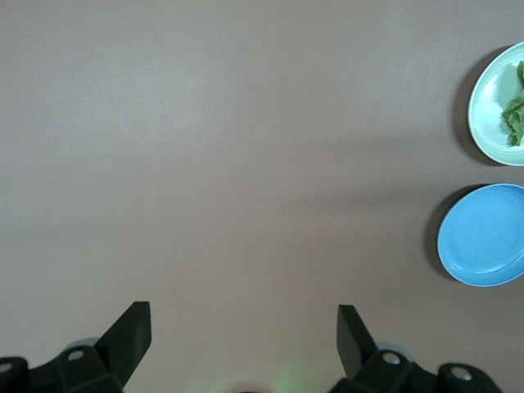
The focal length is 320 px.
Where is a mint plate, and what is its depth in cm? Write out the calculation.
Location: (491, 106)
Edges: (495, 58), (495, 160)
Apparent span = 160 - 58 = 102 px
True span ≈ 16.2 cm
Depth = focal length * true span / apparent span = 320 * 16.2 / 102 = 50.8 cm
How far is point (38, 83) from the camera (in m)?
0.527
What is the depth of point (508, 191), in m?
0.557
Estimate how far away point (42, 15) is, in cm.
50.2
